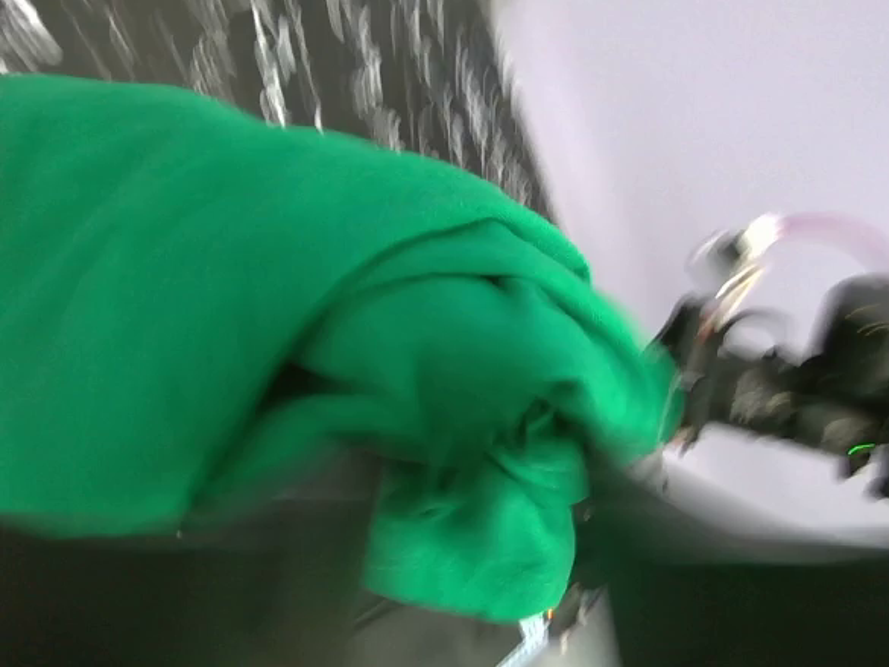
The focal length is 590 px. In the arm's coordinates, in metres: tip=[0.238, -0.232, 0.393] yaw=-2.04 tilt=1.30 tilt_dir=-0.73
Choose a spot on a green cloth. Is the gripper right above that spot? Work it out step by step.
Green cloth: pixel (441, 347)
Spot straight below the gripper: (112, 494)
Error right in the picture ~ -0.036 m (measured in the arm's xy plane; from this camera angle, the point appears right of the landing spot)
Error up in the picture ~ 0.005 m
Picture right, in the arm's axes = (cos(yaw), sin(yaw)) = (cos(-2.04), sin(-2.04)) = (-0.452, -0.892)
Picture up, in the arm's axes = (-sin(yaw), cos(yaw)) = (0.892, -0.452)
Move = error right * picture right + error up * picture up = -0.036 * (-0.452, -0.892) + 0.005 * (0.892, -0.452) = (0.021, 0.030) m
New position = tip + move = (0.238, -0.232) + (0.021, 0.030) = (0.259, -0.202) m
Length of the move = sqrt(0.021**2 + 0.030**2) = 0.037 m
Lined up (within 0.02 m)? 0.037 >= 0.02, so no
